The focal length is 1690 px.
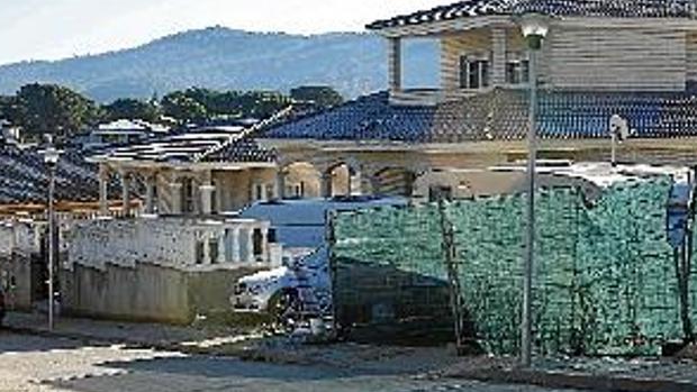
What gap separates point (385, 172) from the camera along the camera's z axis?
43.4m

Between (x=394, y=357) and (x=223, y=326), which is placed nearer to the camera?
(x=394, y=357)

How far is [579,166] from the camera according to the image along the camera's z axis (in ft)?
94.4

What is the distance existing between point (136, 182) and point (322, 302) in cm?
3340

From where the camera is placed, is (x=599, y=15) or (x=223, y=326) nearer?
(x=223, y=326)

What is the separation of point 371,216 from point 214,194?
2868cm

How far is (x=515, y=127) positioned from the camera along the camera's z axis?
40734 mm

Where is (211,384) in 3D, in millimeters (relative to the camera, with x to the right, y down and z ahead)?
(-1584, 2191, 19625)

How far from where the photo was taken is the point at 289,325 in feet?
86.0

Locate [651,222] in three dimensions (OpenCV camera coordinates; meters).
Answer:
(3.48, 0.31, 19.41)

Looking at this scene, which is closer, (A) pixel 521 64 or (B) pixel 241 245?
(B) pixel 241 245

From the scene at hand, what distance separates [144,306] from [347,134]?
507 inches

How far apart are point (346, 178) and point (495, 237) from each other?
2799 centimetres

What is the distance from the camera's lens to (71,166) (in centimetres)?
6739

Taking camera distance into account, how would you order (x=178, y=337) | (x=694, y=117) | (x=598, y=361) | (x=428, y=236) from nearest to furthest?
(x=598, y=361) < (x=428, y=236) < (x=178, y=337) < (x=694, y=117)

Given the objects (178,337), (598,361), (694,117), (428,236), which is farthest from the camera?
(694,117)

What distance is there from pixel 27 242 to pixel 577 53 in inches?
583

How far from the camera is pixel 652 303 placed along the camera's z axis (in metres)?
19.3

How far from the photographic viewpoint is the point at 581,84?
43977 mm

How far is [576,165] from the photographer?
29.4m

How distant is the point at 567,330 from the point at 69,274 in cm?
1881

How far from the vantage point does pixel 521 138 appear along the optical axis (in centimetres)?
3958

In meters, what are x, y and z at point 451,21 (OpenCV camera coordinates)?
(2.69, -4.56, 44.29)
